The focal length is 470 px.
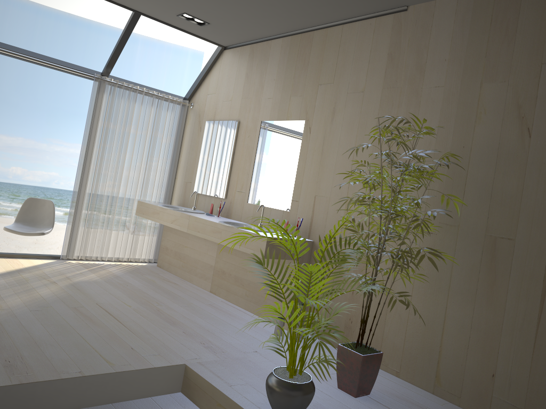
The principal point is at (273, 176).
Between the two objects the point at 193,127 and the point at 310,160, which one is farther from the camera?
the point at 193,127

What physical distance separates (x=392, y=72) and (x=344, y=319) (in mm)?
1993

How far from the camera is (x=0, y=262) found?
15.2ft

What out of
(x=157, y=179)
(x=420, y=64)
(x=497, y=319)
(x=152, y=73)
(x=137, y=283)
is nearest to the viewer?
(x=497, y=319)

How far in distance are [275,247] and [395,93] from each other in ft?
5.07

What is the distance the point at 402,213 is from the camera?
282 centimetres

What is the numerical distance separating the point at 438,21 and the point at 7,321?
12.0ft

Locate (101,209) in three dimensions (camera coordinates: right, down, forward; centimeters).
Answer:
(-195, 38, 537)

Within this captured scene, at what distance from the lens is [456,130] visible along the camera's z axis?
10.7ft

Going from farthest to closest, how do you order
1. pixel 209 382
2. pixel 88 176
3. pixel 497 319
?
pixel 88 176, pixel 497 319, pixel 209 382

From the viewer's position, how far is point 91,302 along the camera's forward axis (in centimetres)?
383

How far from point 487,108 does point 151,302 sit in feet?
10.2

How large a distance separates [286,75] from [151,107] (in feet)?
6.14

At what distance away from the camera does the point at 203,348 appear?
3.21 metres

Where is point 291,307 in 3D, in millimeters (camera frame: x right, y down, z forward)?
(90, 639, 2304)

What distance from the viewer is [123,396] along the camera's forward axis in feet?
8.65

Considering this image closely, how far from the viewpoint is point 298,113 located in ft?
14.7

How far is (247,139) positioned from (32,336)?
9.22ft

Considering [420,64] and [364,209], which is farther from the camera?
[420,64]

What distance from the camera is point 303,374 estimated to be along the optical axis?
2.49 meters

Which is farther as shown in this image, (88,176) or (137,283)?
(88,176)

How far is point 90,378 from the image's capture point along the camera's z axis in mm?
2507

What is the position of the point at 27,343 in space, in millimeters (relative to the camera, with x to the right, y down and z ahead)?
(-1449, 990, 2786)
